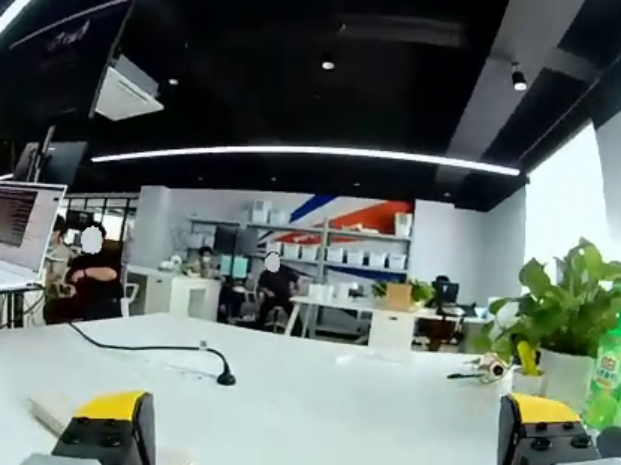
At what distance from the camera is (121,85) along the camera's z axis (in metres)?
2.480

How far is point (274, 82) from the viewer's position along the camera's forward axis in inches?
123.70

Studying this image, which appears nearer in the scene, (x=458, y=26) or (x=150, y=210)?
(x=458, y=26)

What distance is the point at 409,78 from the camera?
9.057 feet

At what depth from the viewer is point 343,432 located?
39.5 centimetres

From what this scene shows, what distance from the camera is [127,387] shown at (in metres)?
0.417

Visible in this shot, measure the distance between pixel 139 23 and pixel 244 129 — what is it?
7.321 ft

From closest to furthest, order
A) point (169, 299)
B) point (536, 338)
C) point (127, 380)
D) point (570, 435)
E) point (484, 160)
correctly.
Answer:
point (570, 435)
point (127, 380)
point (536, 338)
point (169, 299)
point (484, 160)

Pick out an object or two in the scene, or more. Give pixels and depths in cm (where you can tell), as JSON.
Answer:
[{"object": "potted plant", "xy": [579, 304], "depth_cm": 42.4}, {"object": "green bottle", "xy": [620, 368]}]

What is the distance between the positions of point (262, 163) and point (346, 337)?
312.3 centimetres

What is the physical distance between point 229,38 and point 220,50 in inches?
8.14

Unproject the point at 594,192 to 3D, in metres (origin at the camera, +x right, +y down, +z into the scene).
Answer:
(2.611, -0.444, 2.025)

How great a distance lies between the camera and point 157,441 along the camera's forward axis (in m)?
0.289

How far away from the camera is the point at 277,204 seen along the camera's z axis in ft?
18.730

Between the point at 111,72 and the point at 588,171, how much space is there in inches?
181.70

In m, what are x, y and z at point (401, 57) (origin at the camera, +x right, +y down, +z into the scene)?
(0.798, -1.609, 2.472)

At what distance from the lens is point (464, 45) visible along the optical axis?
6.873ft

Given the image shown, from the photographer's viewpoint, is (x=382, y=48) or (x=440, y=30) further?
(x=382, y=48)
